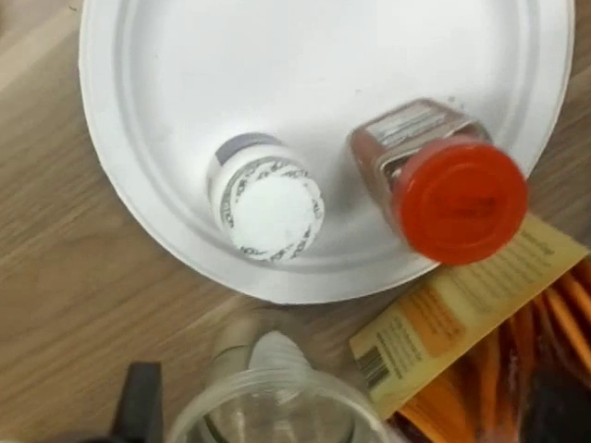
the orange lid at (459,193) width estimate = 5 centimeters
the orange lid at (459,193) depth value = 23 centimeters
